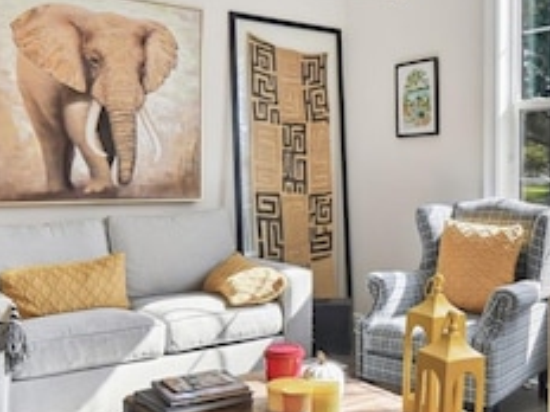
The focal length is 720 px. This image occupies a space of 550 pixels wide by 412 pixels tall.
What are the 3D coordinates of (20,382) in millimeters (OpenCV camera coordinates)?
(-974, 707, 3150)

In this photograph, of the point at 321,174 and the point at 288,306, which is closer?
the point at 288,306

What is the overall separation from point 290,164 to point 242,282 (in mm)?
1199

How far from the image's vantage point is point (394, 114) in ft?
15.0

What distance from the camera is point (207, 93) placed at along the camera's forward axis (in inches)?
178

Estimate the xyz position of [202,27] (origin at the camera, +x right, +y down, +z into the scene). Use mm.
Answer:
(-391, -1071, 4500)

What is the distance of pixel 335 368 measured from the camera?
6.80ft

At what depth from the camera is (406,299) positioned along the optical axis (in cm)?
350

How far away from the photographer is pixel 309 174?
190 inches

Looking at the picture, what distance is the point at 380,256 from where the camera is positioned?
4.72 meters

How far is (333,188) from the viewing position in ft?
16.1

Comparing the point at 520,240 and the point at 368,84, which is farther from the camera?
the point at 368,84

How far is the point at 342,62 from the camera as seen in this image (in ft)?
16.3

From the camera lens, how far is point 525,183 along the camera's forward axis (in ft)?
12.5

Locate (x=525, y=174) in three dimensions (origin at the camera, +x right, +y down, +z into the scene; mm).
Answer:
(1392, -179, 3798)

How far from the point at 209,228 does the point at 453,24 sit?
6.08 ft

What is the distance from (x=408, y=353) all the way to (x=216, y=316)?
199 centimetres

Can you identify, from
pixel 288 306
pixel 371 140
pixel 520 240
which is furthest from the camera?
pixel 371 140

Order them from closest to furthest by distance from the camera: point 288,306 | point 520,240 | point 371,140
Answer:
point 520,240
point 288,306
point 371,140

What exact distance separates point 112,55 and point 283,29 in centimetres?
113

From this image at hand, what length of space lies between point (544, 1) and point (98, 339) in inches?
110

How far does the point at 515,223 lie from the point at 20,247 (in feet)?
7.84

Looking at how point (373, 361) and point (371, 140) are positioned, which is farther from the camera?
point (371, 140)
